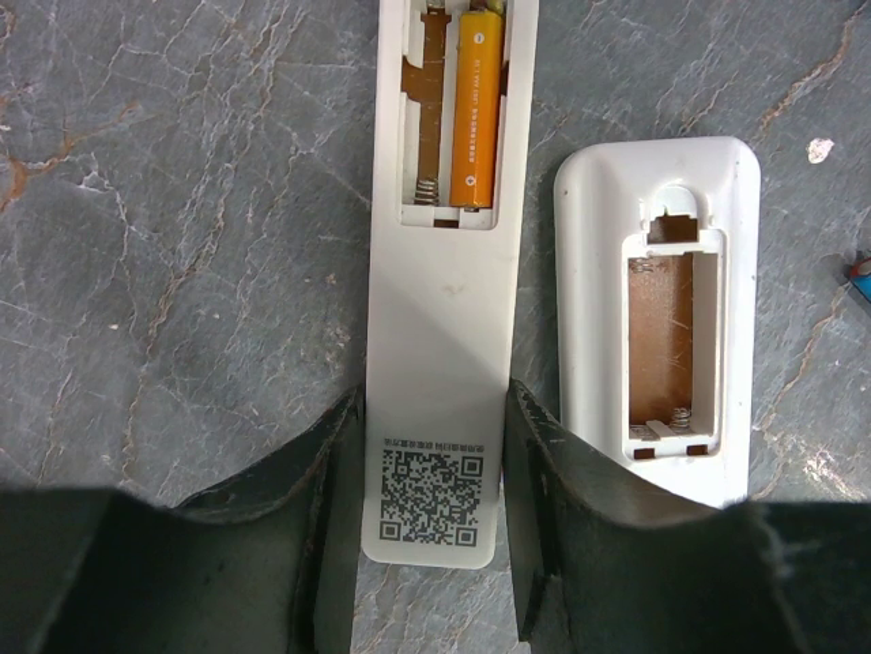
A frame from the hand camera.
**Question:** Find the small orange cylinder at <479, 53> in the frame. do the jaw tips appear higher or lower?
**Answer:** The jaw tips are lower in the frame.

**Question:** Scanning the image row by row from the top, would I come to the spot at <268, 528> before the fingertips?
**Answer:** No.

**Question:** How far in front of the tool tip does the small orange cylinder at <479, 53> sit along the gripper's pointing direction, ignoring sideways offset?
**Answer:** Around 0.044 m to go.

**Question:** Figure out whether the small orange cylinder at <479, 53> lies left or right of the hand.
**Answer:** Right, that's it.

